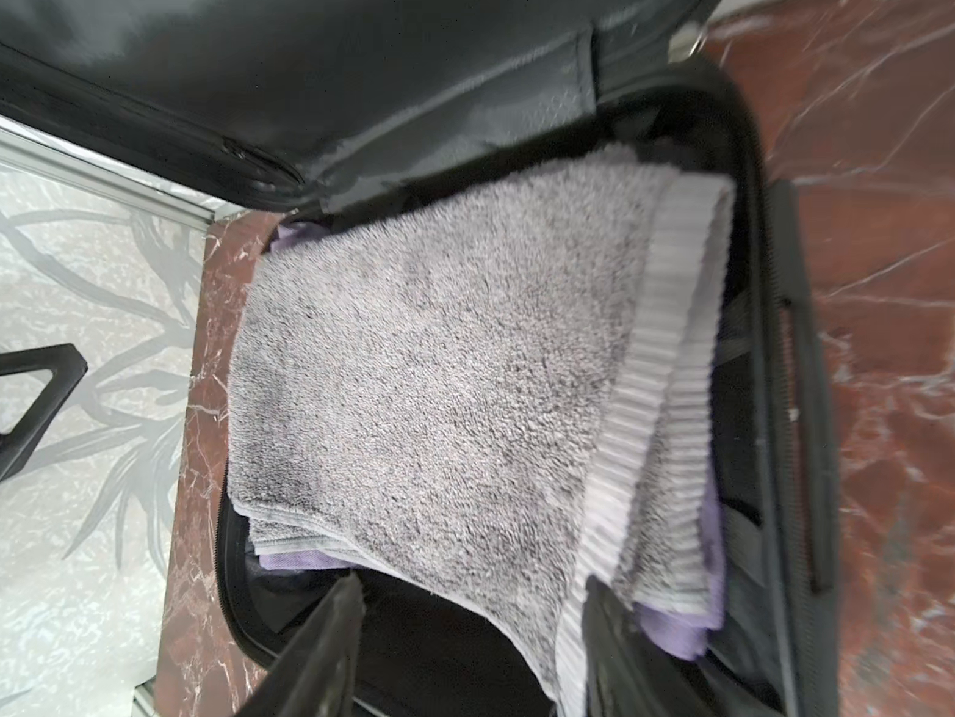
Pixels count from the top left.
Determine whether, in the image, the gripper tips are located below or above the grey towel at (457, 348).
Below.
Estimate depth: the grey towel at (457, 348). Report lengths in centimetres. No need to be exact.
Roughly 21 centimeters.
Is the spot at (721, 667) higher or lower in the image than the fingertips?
Lower.
